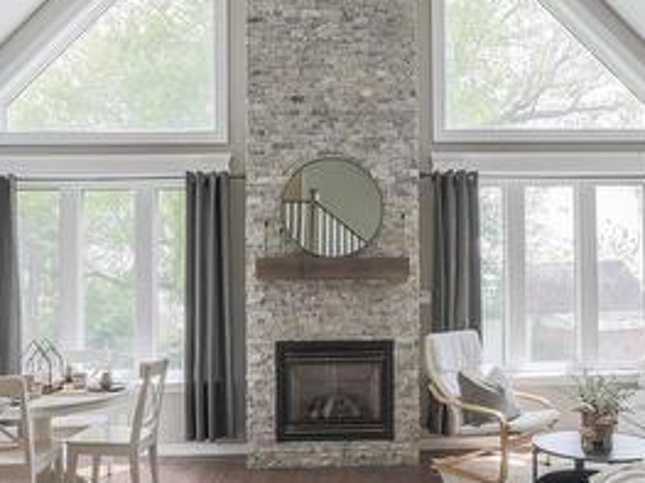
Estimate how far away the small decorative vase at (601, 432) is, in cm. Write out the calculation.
Edge pixels: (598, 411), (598, 456)
Physical span: about 24.0 cm
Span in the image = 456 - 411 = 45 px
Focal length: about 850 px
Depth = focal length * physical span / span in the image = 850 * 24.0 / 45 = 453.3 cm
